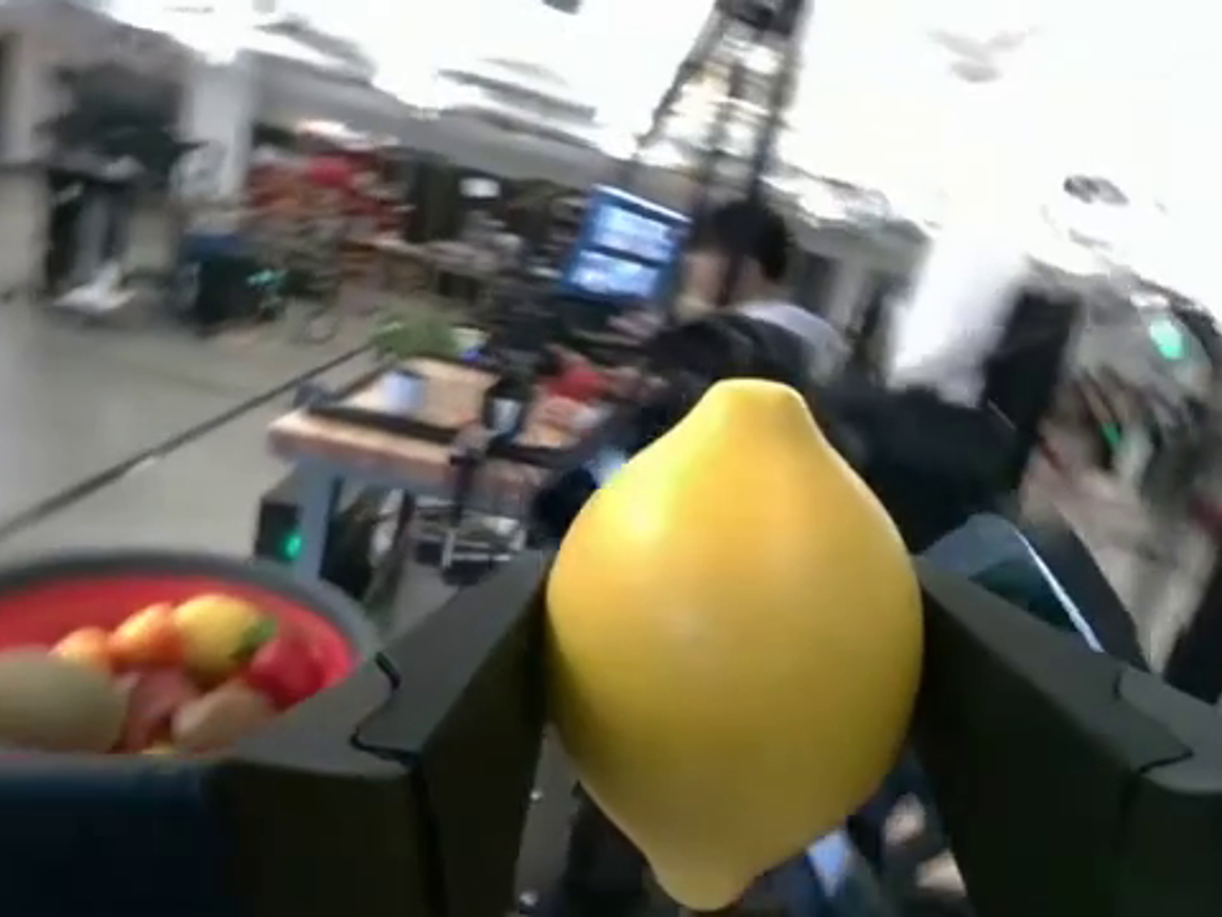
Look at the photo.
[request] Does the bowl at (21,602) or the yellow toy lemon at (734,615) sit farther from the camera?
[reply] It would be the bowl.
